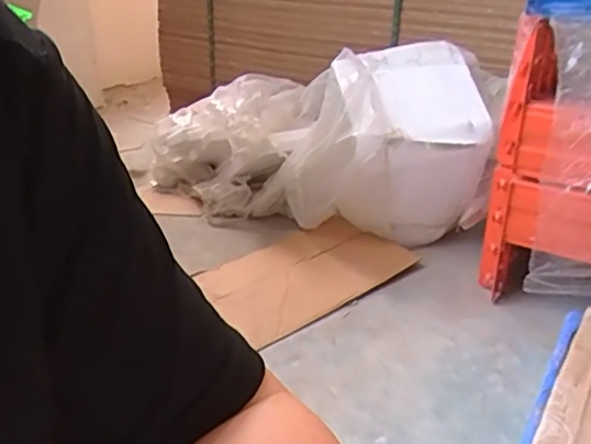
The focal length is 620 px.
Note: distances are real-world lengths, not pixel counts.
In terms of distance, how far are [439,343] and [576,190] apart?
0.38m

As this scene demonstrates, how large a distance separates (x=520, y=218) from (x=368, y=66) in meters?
0.49

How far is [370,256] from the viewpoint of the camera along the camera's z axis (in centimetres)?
144.9

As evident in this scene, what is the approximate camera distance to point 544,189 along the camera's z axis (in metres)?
1.10

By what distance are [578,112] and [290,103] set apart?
0.84m

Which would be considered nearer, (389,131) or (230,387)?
(230,387)

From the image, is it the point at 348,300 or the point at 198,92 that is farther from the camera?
the point at 198,92

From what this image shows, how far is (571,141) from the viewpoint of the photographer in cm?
102.4

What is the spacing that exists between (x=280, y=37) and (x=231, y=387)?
1644mm

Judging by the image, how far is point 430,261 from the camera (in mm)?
1437

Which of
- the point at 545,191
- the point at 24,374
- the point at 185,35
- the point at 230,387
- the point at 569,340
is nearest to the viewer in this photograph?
the point at 24,374

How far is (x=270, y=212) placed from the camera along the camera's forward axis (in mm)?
1631

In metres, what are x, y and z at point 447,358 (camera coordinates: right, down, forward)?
(0.287, 0.258, 1.171)

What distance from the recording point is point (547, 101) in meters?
1.02

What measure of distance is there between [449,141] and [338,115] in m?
0.26

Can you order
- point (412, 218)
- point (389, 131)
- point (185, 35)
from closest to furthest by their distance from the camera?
point (389, 131) → point (412, 218) → point (185, 35)

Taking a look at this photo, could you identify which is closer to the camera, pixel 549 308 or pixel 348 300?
pixel 549 308

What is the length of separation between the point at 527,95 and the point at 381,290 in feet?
1.65

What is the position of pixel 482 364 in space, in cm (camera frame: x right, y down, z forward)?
(34.3, 26.1, 113.8)

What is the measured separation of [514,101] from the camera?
1109 mm

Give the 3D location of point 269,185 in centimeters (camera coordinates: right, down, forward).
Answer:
(-6.7, -9.6, 161.6)

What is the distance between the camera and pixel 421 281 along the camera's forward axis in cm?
140.1

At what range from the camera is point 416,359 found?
3.743 feet
